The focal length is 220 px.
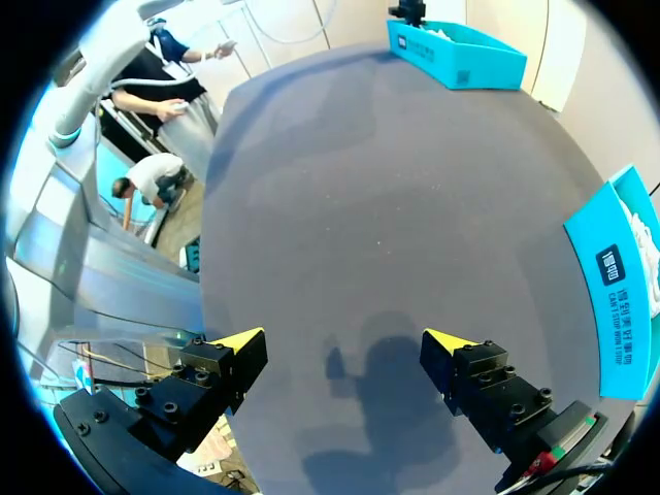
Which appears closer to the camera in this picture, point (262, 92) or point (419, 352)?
point (419, 352)

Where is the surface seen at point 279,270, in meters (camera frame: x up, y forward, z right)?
(-0.024, 0.305, -0.093)

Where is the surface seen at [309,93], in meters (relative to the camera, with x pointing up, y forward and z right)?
(0.437, 0.468, -0.094)

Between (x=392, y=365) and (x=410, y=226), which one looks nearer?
(x=392, y=365)

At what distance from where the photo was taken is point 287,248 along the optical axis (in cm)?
31.5

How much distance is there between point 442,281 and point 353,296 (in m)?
0.117

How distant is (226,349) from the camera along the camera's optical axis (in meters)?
0.077

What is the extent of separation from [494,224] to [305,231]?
28.2cm

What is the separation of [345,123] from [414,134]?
0.141 meters

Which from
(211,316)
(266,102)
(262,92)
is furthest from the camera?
(262,92)

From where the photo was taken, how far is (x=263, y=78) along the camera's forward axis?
0.609 m

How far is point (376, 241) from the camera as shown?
289 millimetres

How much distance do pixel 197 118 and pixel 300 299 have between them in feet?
3.220

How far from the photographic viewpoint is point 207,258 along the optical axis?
1.131 ft

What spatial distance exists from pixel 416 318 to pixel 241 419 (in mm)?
305

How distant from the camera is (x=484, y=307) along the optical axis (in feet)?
0.754

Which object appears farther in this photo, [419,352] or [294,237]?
[294,237]

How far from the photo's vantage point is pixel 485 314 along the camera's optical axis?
8.94 inches

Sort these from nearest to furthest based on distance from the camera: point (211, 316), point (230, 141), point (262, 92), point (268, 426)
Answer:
point (268, 426), point (211, 316), point (230, 141), point (262, 92)

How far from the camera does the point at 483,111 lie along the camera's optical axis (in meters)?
0.338

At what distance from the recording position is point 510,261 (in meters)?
0.239

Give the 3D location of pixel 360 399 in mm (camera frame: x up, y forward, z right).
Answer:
(-181, 225, 20)

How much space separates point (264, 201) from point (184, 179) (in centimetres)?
212.3
